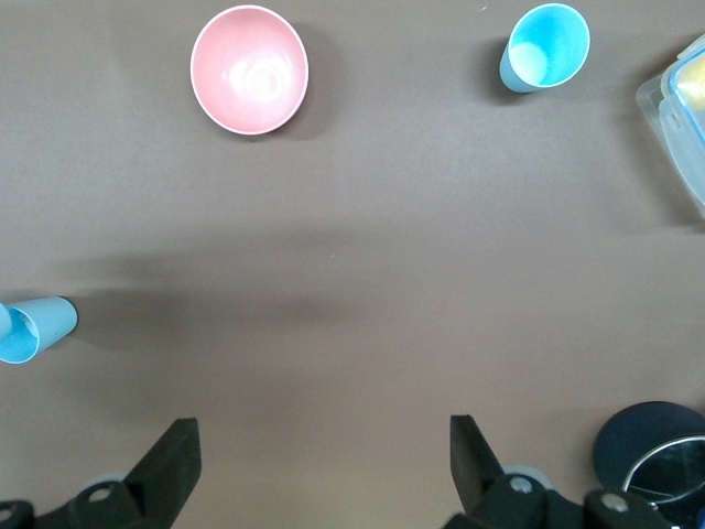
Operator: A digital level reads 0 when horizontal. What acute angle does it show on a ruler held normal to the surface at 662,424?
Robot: 5°
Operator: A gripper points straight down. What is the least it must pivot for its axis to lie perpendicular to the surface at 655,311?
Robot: 0°
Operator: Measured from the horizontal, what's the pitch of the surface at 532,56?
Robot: 4°
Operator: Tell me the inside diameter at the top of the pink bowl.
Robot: 4.9 inches
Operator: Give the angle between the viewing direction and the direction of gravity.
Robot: 13°
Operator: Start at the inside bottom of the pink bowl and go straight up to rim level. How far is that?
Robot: 1.4 inches
